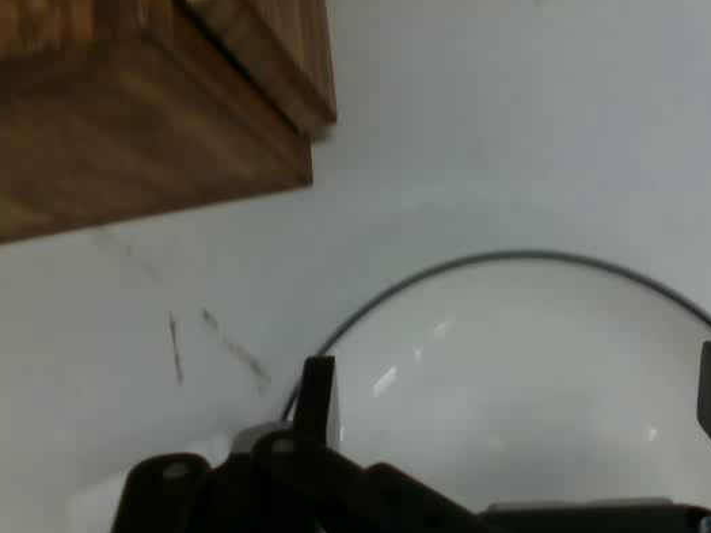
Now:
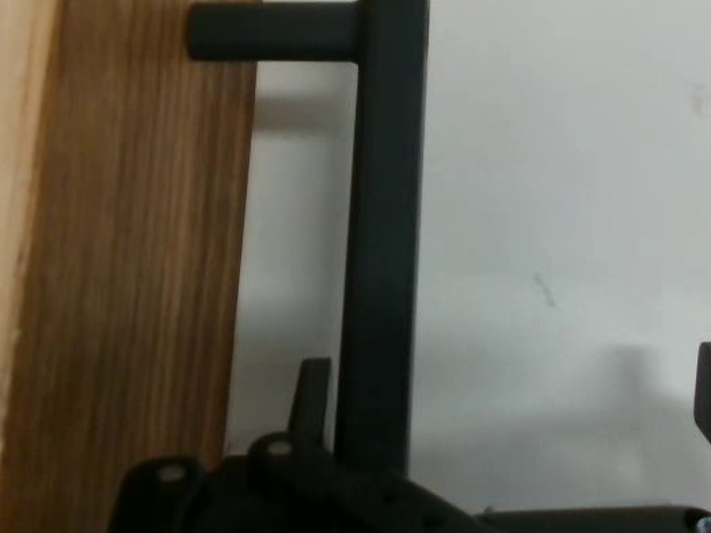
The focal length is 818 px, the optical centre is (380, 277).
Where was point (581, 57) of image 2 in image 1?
out of view
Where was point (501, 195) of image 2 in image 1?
out of view
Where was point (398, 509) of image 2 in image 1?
on the gripper
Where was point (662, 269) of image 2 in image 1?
out of view
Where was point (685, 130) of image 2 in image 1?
out of view
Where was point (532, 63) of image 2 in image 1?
out of view
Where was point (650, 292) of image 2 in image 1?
out of view
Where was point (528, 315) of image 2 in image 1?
out of view
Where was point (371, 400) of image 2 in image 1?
out of view
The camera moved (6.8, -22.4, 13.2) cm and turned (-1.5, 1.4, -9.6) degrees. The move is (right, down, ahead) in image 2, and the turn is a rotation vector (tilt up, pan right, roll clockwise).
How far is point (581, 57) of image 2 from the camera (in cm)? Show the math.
Match in image 1: out of view, so can't triangulate
Depth by eye: about 23.4 cm
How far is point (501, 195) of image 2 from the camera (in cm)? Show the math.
Match in image 1: out of view, so can't triangulate
Depth by eye: about 22.8 cm
